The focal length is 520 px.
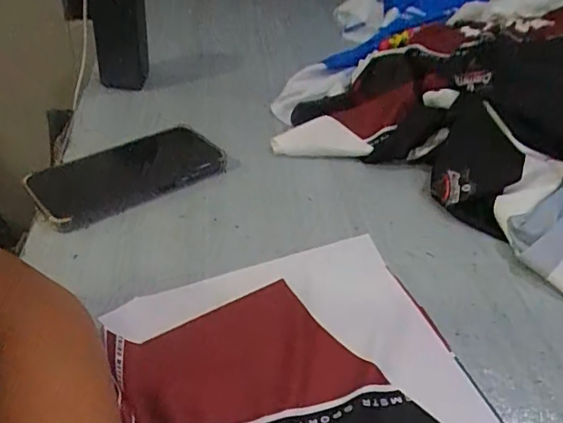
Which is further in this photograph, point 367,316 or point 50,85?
point 50,85

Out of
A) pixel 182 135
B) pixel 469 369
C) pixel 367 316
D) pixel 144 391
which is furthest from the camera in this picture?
pixel 182 135

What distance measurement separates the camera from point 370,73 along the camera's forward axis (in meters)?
0.516

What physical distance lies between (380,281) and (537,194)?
0.172 m

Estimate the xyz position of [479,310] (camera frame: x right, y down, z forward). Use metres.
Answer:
(0.147, 0.074, 0.383)

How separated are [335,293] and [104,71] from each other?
1.429 feet

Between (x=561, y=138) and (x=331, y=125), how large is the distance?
0.902 feet

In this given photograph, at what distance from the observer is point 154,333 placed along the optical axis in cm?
34.4

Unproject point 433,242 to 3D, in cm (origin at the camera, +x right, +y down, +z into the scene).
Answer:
(12.9, 2.6, 43.9)

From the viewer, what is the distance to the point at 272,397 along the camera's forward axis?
311mm

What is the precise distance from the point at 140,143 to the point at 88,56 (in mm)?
201

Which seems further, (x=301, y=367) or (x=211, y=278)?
(x=211, y=278)

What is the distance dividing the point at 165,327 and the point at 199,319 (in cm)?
2.4

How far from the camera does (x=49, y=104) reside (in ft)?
2.098

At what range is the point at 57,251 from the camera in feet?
1.334

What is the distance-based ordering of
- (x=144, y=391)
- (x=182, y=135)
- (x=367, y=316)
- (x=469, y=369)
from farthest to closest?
(x=182, y=135), (x=367, y=316), (x=469, y=369), (x=144, y=391)

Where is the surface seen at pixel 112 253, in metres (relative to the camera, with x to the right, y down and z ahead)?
(-0.133, 0.033, 0.405)

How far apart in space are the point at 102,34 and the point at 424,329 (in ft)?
1.686

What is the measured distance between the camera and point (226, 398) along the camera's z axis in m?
0.307

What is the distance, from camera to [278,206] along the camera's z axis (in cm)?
47.0

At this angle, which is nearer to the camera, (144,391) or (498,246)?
(144,391)

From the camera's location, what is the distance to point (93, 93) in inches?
24.72

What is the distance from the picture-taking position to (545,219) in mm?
428
